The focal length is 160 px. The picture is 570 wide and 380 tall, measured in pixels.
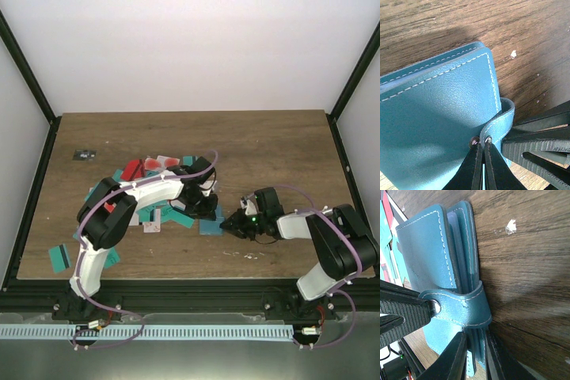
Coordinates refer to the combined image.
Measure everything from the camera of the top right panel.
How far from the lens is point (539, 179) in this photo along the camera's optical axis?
209 millimetres

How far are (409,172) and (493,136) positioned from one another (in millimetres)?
51

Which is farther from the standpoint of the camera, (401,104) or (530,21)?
(530,21)

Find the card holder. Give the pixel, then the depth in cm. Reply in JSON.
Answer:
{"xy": [425, 118], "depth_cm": 7.3}

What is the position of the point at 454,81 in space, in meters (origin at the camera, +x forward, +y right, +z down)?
(0.075, -0.009, -0.006)

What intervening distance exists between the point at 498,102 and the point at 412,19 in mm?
63

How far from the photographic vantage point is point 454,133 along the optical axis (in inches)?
3.31

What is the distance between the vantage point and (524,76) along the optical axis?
123mm

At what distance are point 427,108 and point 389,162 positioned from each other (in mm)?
31

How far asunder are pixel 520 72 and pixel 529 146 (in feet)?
0.181

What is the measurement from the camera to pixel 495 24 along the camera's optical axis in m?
0.095

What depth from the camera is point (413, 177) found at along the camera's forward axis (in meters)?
0.081

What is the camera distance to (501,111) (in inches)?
3.89

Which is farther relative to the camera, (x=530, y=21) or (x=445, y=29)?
(x=530, y=21)

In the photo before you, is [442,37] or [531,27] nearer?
[442,37]

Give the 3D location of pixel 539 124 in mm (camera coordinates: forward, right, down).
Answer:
(122, 52, 24)

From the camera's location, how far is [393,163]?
0.073m

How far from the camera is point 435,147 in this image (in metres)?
0.081
